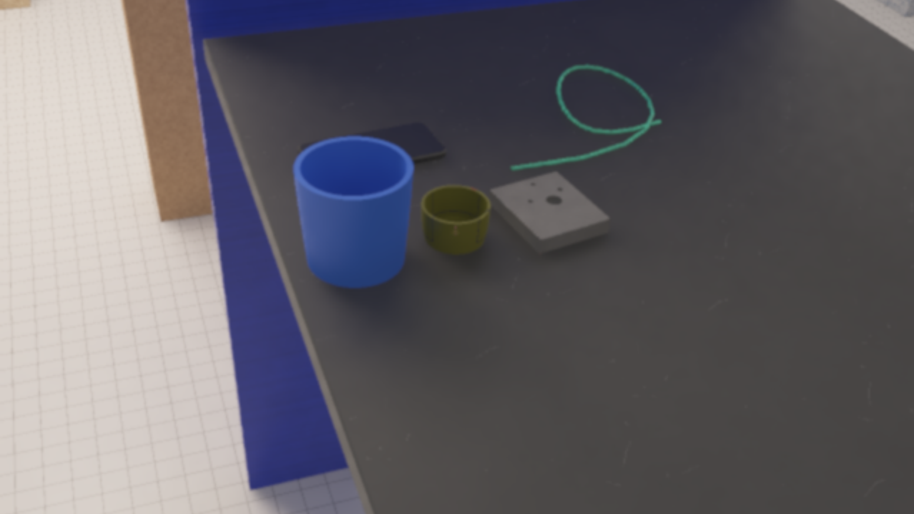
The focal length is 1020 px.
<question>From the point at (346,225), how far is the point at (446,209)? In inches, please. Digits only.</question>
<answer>5.9</answer>
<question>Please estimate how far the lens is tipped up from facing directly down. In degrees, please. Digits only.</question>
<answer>53</answer>
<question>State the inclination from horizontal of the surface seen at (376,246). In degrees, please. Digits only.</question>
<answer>86</answer>
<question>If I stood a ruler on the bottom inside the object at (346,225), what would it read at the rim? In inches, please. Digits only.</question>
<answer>3.6</answer>
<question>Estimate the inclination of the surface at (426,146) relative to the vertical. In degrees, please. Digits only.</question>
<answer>89</answer>
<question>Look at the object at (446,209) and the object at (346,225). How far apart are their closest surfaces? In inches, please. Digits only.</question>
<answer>0.7</answer>
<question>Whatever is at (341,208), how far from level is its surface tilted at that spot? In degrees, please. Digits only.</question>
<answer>87</answer>
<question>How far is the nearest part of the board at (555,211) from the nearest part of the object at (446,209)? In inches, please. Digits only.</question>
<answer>1.0</answer>
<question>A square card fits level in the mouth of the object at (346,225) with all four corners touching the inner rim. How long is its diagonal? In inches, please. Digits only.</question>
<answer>3.5</answer>
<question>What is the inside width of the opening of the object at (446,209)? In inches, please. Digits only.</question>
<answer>2.3</answer>
